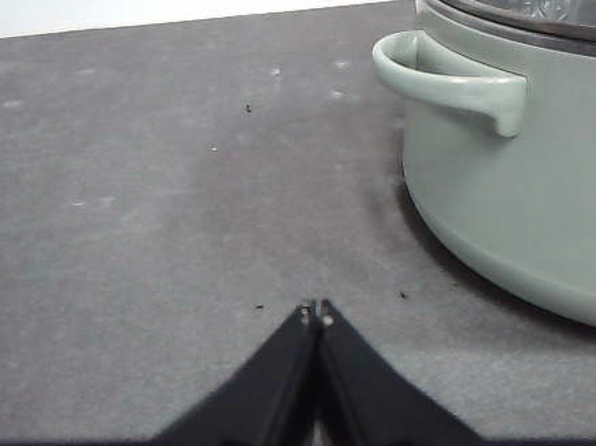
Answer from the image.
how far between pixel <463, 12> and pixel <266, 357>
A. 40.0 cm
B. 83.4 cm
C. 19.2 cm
C
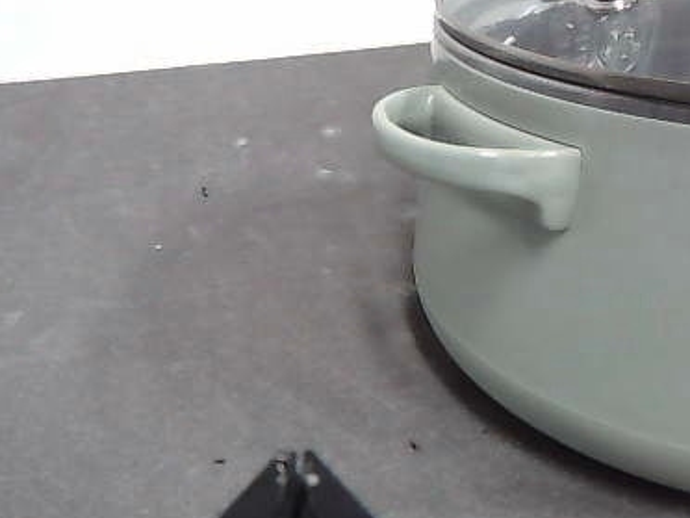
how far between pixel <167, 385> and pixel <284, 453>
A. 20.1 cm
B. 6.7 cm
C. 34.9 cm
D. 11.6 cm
B
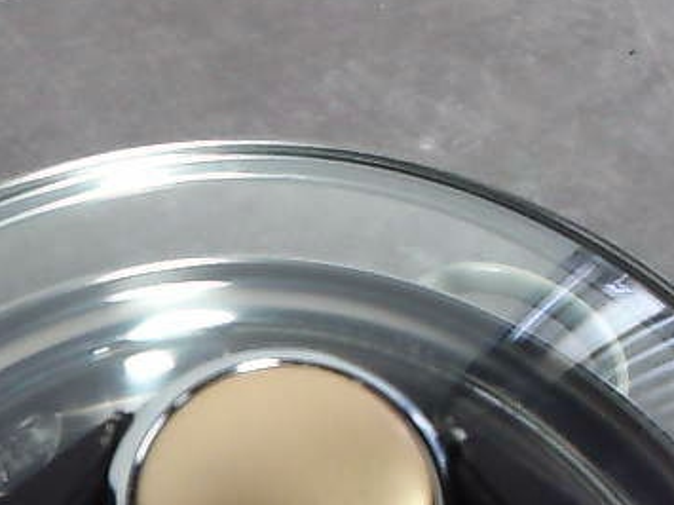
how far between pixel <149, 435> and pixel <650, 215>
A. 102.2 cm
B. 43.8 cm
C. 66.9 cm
B
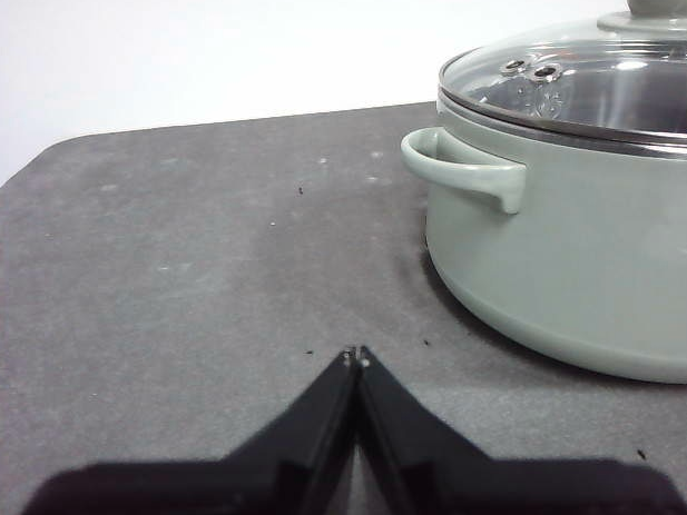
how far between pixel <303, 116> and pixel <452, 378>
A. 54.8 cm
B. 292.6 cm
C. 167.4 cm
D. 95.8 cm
A
